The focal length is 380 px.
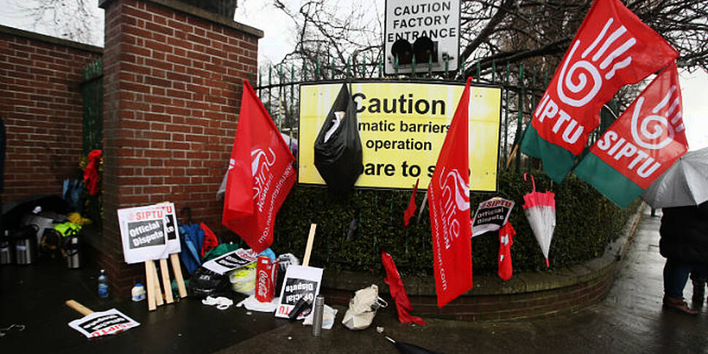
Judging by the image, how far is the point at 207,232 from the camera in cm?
437

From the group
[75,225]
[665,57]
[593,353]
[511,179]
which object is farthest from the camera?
[75,225]

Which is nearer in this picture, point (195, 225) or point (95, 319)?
point (95, 319)

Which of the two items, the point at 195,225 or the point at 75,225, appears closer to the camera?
the point at 195,225

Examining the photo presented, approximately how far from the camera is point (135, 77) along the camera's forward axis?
3.85m

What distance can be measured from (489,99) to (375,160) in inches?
49.4

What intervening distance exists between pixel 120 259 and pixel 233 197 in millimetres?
1616

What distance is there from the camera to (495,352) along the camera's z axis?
3113 millimetres

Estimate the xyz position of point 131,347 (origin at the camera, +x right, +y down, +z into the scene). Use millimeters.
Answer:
(-1711, 1305, 2918)

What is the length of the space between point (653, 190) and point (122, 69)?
17.6 ft

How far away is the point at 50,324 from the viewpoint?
3.27 metres

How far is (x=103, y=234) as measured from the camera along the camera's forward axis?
435 centimetres

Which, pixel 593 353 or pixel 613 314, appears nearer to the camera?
pixel 593 353

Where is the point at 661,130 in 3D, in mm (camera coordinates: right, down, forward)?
(2057, -312, 2543)

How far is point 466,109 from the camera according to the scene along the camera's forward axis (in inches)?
101

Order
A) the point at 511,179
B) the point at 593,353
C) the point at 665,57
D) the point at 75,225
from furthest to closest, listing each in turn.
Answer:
the point at 75,225 > the point at 511,179 > the point at 593,353 > the point at 665,57

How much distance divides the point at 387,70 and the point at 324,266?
90.6 inches

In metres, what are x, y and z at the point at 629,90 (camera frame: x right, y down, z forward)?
(8.56, -2.70, 11.81)

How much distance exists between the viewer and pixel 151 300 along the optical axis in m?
3.65

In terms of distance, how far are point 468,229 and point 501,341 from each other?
144cm

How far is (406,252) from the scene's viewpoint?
380cm

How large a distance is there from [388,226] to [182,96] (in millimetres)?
2657

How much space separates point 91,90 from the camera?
5582mm
